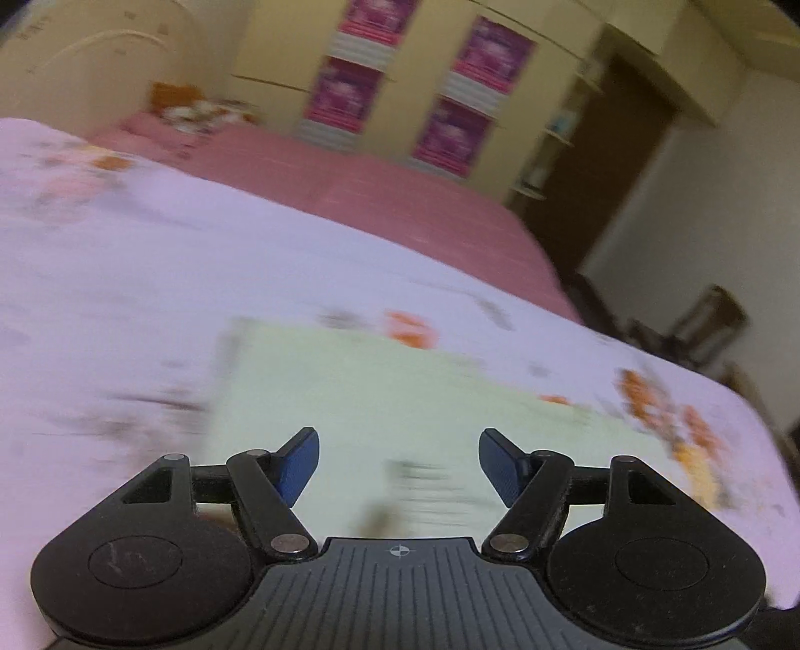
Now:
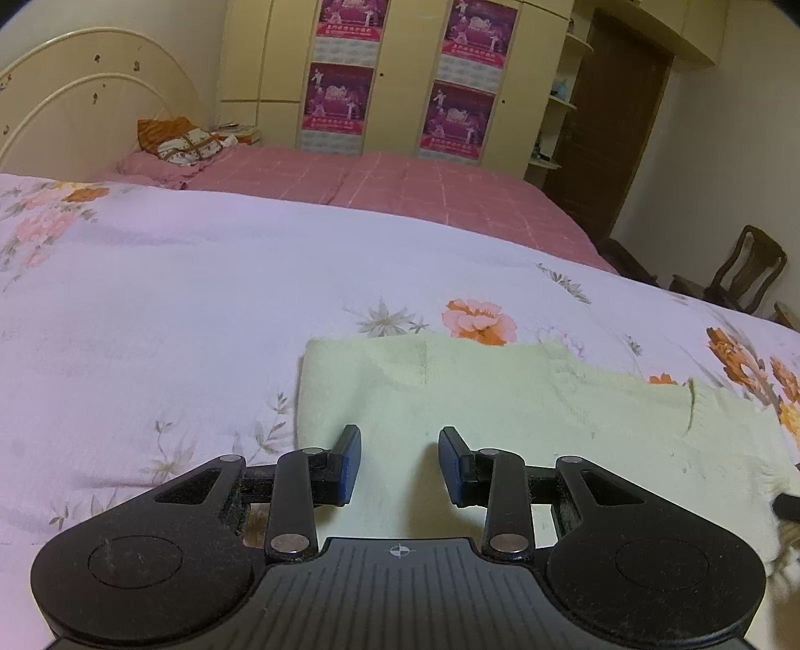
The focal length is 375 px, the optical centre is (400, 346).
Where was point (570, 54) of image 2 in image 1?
[576, 93]
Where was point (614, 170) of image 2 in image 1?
[596, 210]
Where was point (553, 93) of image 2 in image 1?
[551, 127]
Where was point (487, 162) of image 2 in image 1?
[473, 182]
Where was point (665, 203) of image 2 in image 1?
[639, 249]
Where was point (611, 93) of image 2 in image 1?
[608, 137]
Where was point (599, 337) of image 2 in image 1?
[506, 358]
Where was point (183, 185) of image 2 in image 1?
[185, 155]
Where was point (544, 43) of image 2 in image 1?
[552, 79]
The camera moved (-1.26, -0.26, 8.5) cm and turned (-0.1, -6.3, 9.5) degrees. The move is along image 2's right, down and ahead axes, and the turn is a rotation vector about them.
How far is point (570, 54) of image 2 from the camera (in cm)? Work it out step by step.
Same point in image 1: (576, 93)
Lens distortion: too large to triangulate
Depth ≈ 188.1 cm
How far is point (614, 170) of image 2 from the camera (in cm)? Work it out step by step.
Same point in image 1: (596, 210)
Lens distortion: too large to triangulate
Depth ≈ 255.0 cm
